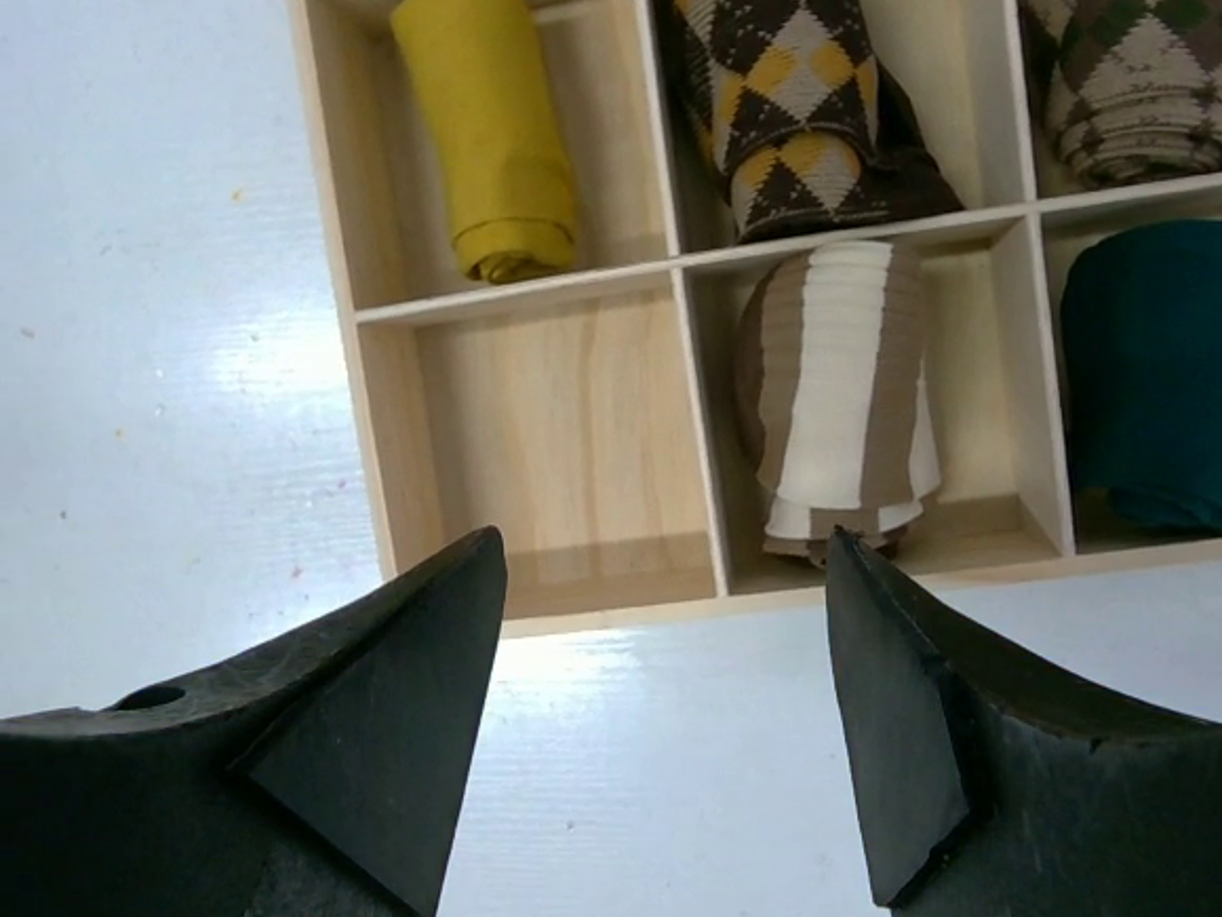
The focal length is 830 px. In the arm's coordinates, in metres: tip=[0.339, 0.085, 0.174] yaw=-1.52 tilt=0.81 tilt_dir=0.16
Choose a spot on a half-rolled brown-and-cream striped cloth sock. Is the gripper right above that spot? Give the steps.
Half-rolled brown-and-cream striped cloth sock: at (831, 388)
Going straight down, the gripper lands at: (723, 478)
Gap right in the picture ≈ 0.034 m
Gap up in the picture ≈ 0.029 m
Picture right, in the arm's axes = (cos(yaw), sin(yaw)) = (cos(-1.52), sin(-1.52)) = (0.051, -0.999)
Picture up, in the arm's axes = (-sin(yaw), cos(yaw)) = (0.999, 0.051)
Move = gap right × picture right + gap up × picture up = 0.034 × (0.051, -0.999) + 0.029 × (0.999, 0.051) = (0.031, -0.032) m
Target = tip + move = (0.339, 0.085) + (0.031, -0.032) = (0.370, 0.053) m
Distance to move = √(0.031² + (-0.032)²) = 0.045 m
Lined up (within 0.02 m)? 0.045 ≥ 0.02, so no
